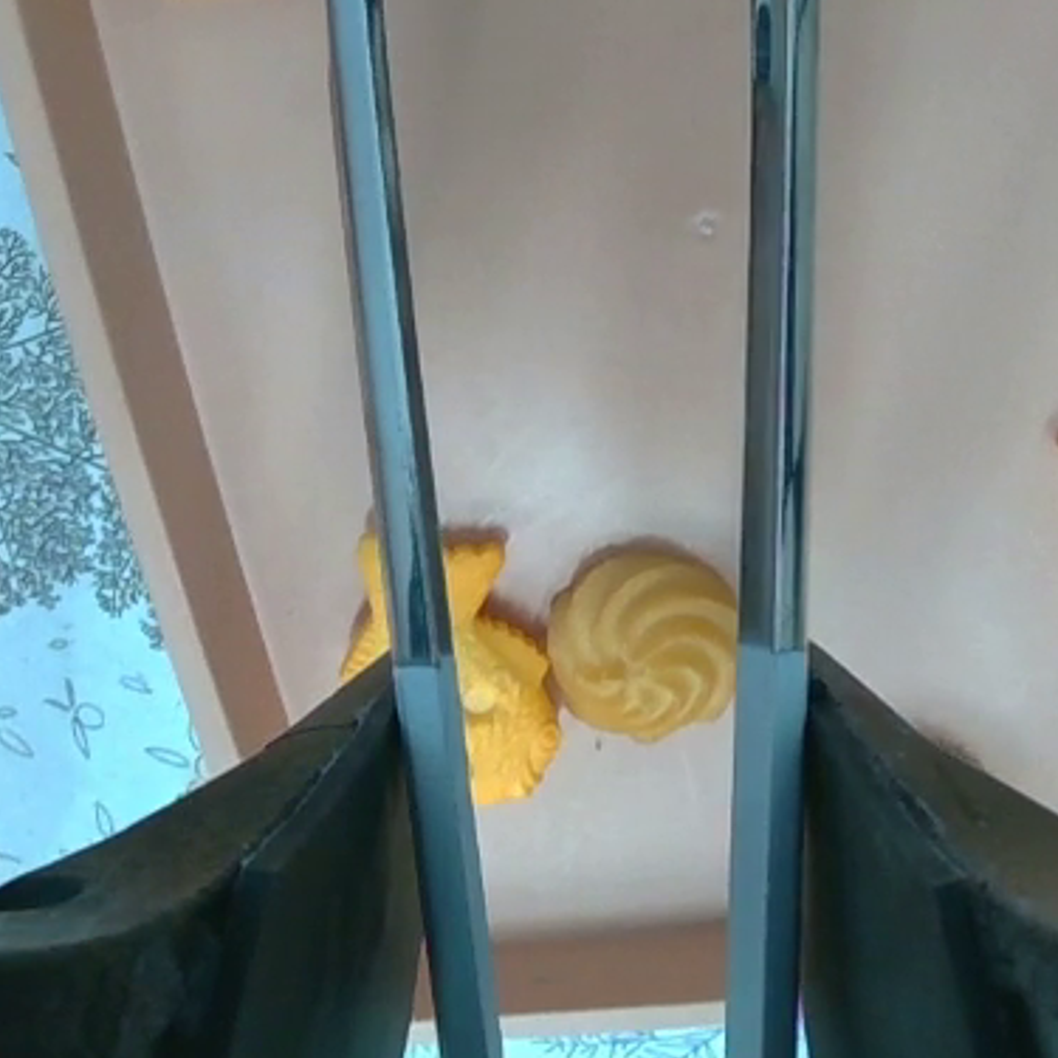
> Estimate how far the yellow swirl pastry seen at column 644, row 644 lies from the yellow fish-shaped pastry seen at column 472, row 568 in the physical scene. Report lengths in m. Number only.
0.037
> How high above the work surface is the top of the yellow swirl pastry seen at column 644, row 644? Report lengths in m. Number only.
0.032
